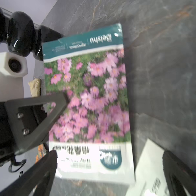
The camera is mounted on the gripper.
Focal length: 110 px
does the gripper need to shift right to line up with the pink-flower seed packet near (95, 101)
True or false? false
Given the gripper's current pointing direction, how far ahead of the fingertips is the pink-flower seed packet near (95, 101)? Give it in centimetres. 5.0 cm
